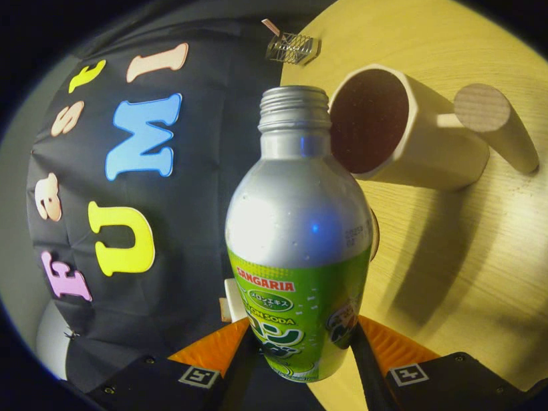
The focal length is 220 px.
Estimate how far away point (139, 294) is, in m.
0.630
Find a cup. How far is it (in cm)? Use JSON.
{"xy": [403, 142], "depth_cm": 8.5}
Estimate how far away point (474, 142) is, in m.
0.093
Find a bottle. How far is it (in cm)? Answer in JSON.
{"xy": [300, 222], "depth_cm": 7.1}
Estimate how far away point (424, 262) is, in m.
0.186
